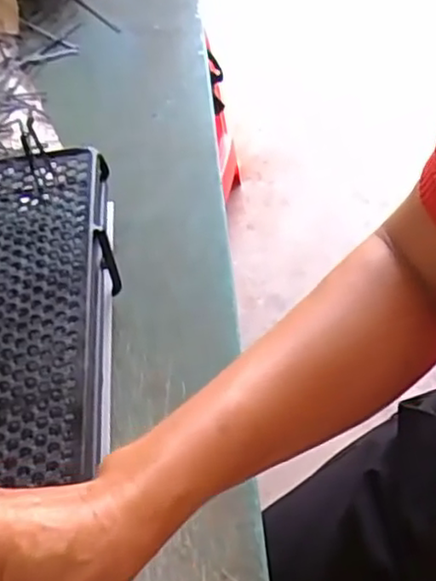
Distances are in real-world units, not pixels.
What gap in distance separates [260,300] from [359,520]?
33.40 inches

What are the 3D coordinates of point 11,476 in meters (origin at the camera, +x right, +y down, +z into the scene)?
(-0.155, 0.140, 0.527)

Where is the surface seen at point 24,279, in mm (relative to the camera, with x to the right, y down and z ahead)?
(-170, -10, 605)

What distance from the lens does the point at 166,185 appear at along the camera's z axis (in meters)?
0.653

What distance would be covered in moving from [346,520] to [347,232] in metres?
0.971

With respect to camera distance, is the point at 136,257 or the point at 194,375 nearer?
the point at 194,375

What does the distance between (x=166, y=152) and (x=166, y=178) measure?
0.041 metres

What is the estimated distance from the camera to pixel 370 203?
143.7 centimetres

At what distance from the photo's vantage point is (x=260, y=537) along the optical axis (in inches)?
18.24

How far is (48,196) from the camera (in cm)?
56.7

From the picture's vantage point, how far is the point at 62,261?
598mm

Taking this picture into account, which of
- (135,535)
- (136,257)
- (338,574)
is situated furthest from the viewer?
(136,257)

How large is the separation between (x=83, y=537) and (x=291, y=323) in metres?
0.153

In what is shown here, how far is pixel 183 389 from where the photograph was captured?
0.534 meters

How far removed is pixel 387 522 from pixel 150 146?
1.395 ft

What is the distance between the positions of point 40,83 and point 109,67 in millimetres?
79

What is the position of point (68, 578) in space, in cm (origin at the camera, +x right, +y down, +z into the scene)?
(-5.8, 11.1, 27.1)

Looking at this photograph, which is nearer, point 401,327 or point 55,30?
point 401,327

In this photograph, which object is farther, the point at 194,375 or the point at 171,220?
the point at 171,220

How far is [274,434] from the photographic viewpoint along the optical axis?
34.2 cm

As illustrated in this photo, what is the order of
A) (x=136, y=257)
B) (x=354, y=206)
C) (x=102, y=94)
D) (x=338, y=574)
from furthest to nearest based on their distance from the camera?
(x=354, y=206) > (x=102, y=94) > (x=136, y=257) > (x=338, y=574)

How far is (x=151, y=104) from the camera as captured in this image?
734 mm

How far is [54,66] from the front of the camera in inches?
30.91
